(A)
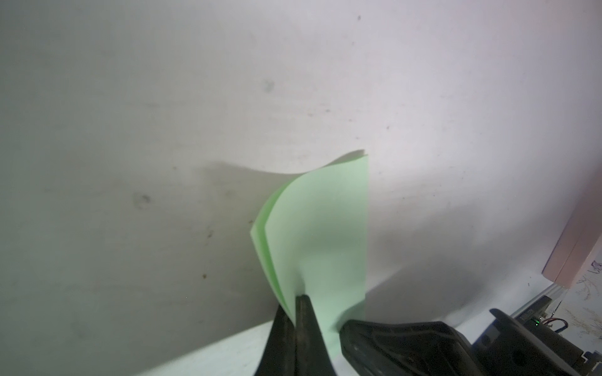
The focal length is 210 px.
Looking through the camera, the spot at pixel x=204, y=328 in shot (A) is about 8.3 cm away.
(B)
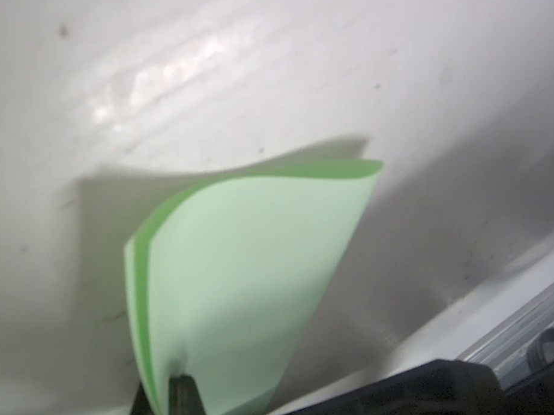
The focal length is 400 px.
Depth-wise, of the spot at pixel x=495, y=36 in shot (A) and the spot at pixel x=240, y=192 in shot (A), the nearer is the spot at pixel x=240, y=192 in shot (A).
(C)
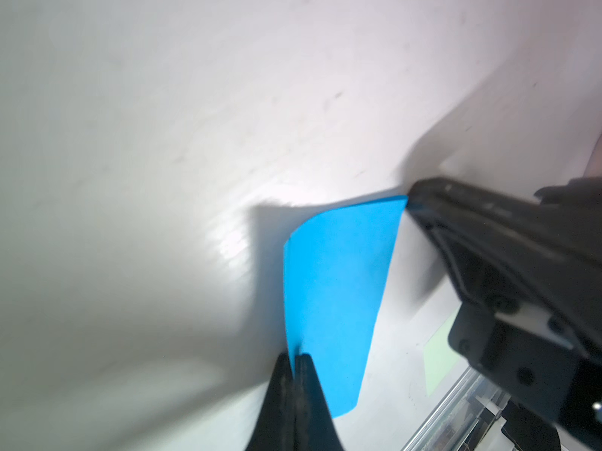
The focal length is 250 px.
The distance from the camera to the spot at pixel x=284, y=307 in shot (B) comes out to 11.4 cm.
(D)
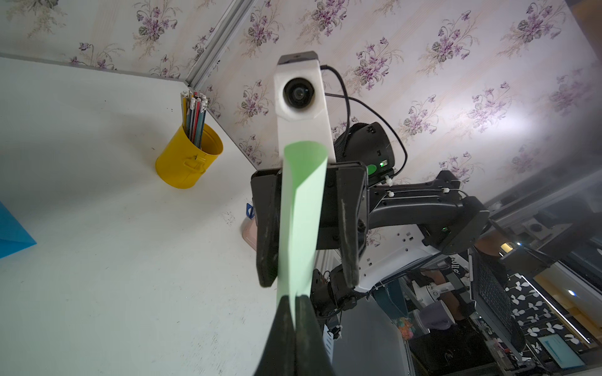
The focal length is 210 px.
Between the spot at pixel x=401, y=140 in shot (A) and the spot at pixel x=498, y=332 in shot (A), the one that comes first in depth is the spot at pixel x=401, y=140 in shot (A).
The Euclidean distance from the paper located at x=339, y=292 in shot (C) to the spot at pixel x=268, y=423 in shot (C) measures 4.5 cm.
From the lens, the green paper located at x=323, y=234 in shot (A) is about 8.9 cm away.
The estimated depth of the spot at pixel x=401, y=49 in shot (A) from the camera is 7.3 cm.
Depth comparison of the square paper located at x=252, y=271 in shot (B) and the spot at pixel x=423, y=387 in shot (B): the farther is the spot at pixel x=423, y=387 in shot (B).
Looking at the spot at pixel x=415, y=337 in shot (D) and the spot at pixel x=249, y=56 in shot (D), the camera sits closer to the spot at pixel x=249, y=56 in shot (D).
